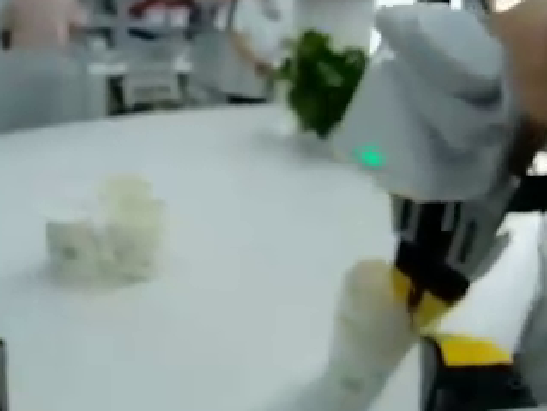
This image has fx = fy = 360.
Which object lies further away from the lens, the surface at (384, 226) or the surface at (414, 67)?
The surface at (384, 226).
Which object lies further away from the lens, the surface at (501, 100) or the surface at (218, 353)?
The surface at (218, 353).
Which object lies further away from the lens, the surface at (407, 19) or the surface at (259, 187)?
The surface at (259, 187).
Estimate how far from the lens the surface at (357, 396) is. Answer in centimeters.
27.7 cm.
